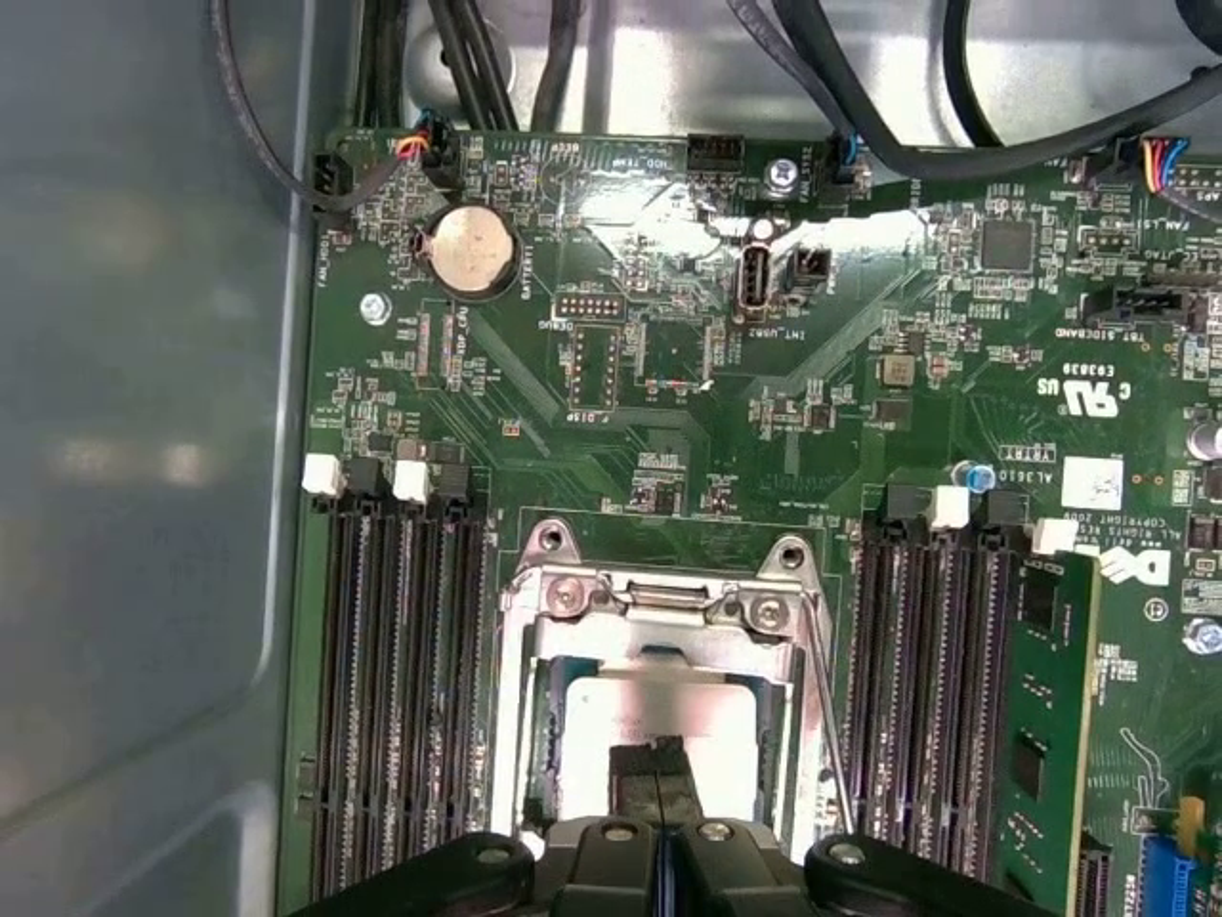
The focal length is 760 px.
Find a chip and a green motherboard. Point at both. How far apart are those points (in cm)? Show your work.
Chip: pixel (1007, 239), depth ~ 17.1 cm
Green motherboard: pixel (715, 352), depth ~ 17.6 cm
Offset across the image ~ 7.0 cm
Depth offset = 17.6 - 17.1 = 0.5 cm
Straight-line distance = sqrt(offset across the image**2 + depth offset**2) = sqrt(7.0**2 + 0.5**2) = 7.0 cm
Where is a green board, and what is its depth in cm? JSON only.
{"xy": [690, 434], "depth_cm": 17.7}
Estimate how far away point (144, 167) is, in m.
0.127
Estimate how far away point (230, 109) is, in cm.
15.0
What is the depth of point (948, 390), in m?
0.172
